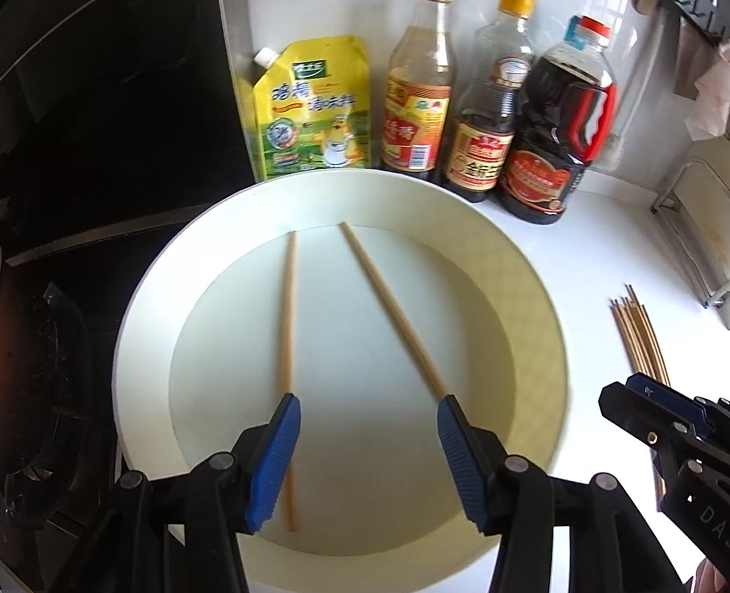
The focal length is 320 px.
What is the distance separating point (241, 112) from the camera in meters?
0.250

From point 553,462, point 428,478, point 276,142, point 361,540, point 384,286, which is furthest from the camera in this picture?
point 276,142

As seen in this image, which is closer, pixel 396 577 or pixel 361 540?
pixel 396 577

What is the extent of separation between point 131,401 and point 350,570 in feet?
0.537

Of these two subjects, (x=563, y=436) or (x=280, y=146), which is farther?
(x=280, y=146)

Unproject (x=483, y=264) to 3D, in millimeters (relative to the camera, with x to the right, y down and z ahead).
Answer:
(95, -27, 245)

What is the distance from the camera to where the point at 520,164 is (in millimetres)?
303

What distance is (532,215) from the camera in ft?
1.100

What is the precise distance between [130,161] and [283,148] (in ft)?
0.588

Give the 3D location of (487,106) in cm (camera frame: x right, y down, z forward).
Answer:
(11.9, -19.0, 26.0)

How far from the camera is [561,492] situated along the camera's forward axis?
0.202 feet

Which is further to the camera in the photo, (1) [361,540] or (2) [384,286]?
(2) [384,286]

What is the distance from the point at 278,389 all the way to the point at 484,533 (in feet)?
0.562

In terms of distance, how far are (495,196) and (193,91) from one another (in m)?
0.357

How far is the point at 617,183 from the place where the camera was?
38.3 cm

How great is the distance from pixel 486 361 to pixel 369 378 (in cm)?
8.9

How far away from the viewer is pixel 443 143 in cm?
32.7

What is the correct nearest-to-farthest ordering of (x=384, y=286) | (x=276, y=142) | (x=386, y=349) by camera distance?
(x=386, y=349) → (x=384, y=286) → (x=276, y=142)

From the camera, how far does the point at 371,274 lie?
0.257 metres

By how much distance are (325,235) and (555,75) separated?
27.5cm

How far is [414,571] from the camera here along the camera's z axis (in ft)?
0.370

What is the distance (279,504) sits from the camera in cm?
16.3

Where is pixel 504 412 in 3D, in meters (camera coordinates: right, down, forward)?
(0.099, 0.081, 0.201)
